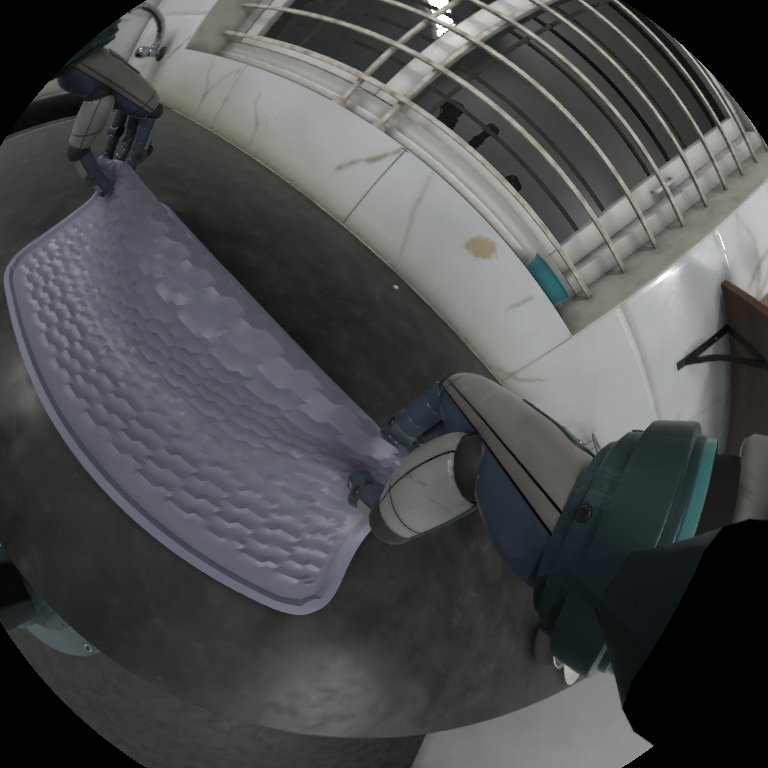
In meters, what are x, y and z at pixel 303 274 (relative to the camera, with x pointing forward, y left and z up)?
(0.297, 0.096, 0.131)

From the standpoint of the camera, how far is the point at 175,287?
0.348ft

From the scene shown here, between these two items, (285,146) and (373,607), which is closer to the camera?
(373,607)

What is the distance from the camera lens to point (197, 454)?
0.453 ft

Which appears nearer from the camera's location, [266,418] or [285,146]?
[266,418]

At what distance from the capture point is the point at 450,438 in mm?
85

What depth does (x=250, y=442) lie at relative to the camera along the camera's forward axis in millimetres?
152

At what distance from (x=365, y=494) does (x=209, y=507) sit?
0.098 m

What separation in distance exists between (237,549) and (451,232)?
1.604 ft

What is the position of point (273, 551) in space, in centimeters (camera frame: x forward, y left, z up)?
(14.0, 7.0, -10.6)

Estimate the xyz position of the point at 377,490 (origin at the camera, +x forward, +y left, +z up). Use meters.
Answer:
(0.122, 0.003, -0.050)

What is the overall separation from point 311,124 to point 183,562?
61.5 cm

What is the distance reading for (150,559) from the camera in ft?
0.291

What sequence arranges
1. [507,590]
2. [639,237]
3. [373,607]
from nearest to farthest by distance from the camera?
[373,607]
[507,590]
[639,237]

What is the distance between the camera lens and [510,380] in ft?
1.747

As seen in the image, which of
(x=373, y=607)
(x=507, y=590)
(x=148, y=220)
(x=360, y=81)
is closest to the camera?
(x=148, y=220)

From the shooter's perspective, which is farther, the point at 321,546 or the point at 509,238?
the point at 509,238

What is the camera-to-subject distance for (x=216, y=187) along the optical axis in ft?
0.878

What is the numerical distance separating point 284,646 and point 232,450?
13.5cm

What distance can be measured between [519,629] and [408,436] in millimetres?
351

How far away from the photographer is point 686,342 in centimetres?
31.6

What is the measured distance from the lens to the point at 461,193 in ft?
1.460

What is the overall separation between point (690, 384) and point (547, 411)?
0.416m
